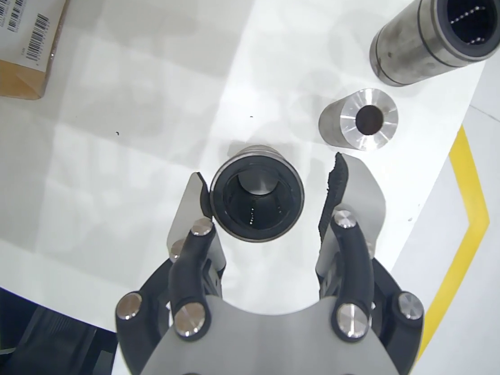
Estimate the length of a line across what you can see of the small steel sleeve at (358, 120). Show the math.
Actual span ≈ 3.6 cm
Opposite edges: (347, 95), (371, 150)
Span in pixels = √((371 - 347)² + (150 - 95)²) = 60 px
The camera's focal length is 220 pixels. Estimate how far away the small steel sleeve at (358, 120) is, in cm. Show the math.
Depth = focal length · actual span / span in pixels = 220 · 3.6 / 60 = 13.2 cm
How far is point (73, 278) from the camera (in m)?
0.182
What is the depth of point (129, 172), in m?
0.171
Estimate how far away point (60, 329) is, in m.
0.438
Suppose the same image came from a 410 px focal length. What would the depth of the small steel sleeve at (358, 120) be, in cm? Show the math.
Depth = focal length · actual span / span in pixels = 410 · 3.6 / 60 = 24.6 cm
